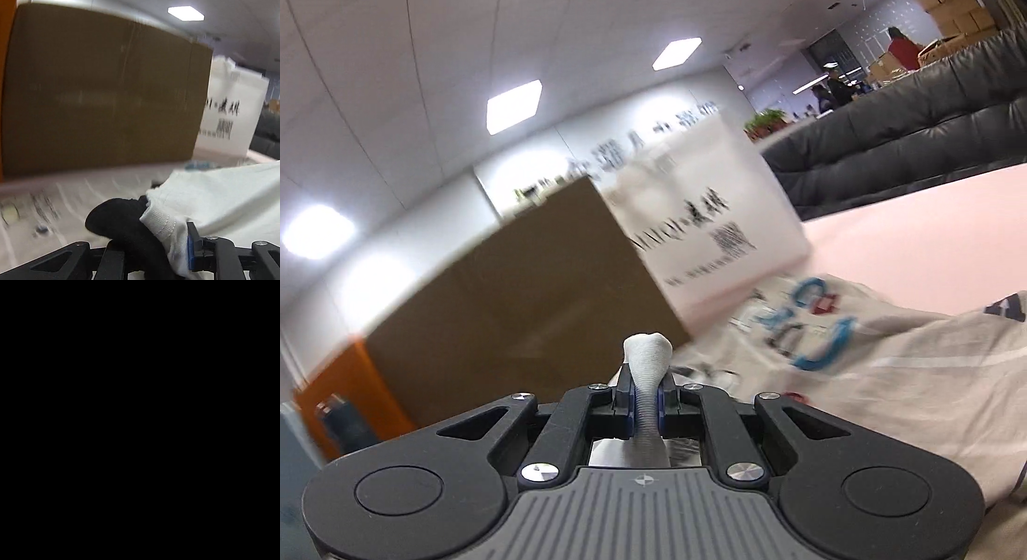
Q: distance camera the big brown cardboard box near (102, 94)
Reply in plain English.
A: It's 0.37 m away.
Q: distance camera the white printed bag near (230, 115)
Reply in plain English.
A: It's 0.59 m away.
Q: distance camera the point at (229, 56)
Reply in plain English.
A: It's 5.24 m away.
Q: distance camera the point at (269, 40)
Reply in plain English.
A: It's 3.97 m away.
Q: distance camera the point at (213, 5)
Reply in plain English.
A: It's 3.26 m away.
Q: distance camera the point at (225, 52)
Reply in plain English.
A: It's 5.18 m away.
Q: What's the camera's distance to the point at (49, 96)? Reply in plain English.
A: It's roughly 0.32 m from the lens.
